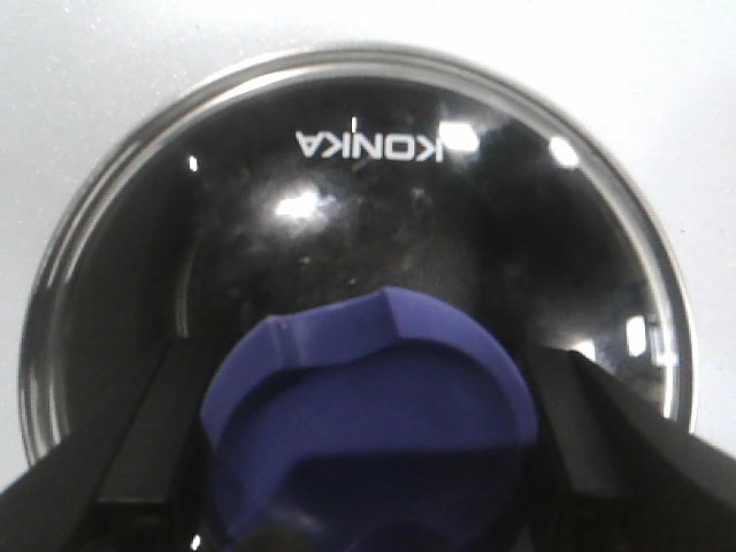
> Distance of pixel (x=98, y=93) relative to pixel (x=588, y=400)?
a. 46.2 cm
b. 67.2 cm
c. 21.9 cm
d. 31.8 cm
c
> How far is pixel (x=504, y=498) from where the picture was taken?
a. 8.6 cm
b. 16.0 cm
a
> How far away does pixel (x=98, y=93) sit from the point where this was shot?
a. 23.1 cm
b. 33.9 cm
a
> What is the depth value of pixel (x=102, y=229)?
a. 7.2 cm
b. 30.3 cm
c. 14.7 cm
c
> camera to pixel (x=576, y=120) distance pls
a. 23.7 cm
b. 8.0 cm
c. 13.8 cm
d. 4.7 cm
a
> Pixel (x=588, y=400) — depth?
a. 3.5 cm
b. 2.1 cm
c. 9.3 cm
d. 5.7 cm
c
